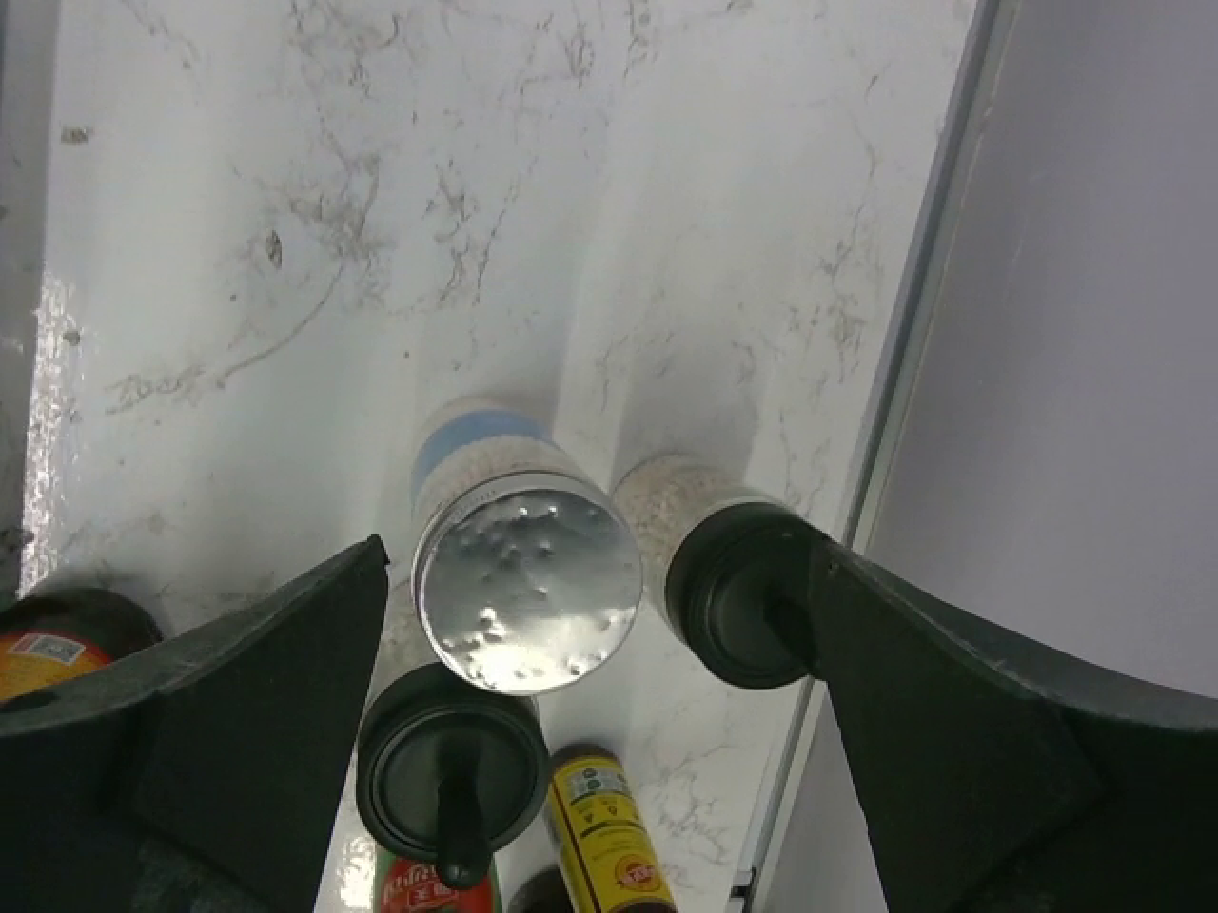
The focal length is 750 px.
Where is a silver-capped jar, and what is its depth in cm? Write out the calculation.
Location: (526, 571)
Opposite edges: (415, 547), (636, 547)
Size in pixels = 636 - 415 = 221 px
Actual size ~ 5.4 cm
Distance from the camera = focal length * actual size / size in pixels = 750 * 5.4 / 221 = 18.3 cm
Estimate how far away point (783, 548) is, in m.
0.247
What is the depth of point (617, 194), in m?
0.317
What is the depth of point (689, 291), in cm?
33.4
